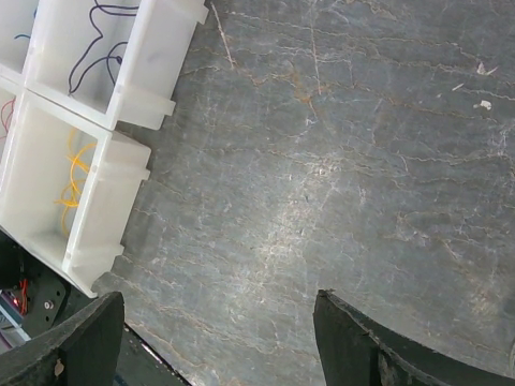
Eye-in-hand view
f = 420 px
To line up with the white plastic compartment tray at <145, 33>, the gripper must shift left.
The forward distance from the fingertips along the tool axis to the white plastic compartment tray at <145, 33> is 27.5 centimeters.
